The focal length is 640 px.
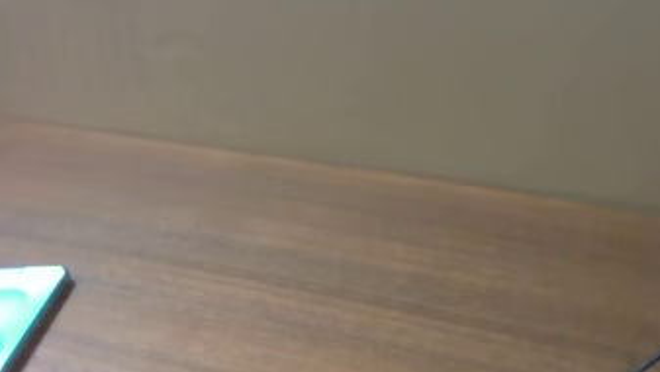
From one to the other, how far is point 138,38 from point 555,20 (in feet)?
1.432

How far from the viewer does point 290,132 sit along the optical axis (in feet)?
2.249

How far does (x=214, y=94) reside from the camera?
70.2 centimetres

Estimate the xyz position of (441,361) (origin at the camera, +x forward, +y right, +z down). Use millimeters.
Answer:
(385, 69, 108)

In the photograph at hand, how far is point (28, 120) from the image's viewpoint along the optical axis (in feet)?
2.677

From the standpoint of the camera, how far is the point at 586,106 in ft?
1.839

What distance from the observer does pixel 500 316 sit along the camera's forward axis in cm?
42.6

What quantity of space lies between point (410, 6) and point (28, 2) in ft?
1.450

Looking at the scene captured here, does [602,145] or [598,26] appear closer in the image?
[598,26]

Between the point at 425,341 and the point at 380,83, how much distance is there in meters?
0.300

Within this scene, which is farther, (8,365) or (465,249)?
(465,249)

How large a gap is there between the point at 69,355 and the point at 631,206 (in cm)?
48.2

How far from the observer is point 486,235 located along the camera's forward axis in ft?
1.732

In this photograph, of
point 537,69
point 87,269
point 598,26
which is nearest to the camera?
point 87,269

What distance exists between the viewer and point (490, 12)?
0.559 meters

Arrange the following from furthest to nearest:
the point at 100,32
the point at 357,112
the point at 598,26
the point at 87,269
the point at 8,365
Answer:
the point at 100,32 > the point at 357,112 > the point at 598,26 > the point at 87,269 > the point at 8,365

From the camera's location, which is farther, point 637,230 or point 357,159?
point 357,159

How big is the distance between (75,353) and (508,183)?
41.1cm

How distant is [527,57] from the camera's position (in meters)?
0.563

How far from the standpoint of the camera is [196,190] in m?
0.620

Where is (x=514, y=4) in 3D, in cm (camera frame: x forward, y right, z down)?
(54.9, 16.3, -16.0)

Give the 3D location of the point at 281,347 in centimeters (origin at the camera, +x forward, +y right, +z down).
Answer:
(40.2, -3.0, 10.1)

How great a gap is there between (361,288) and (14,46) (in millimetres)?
555
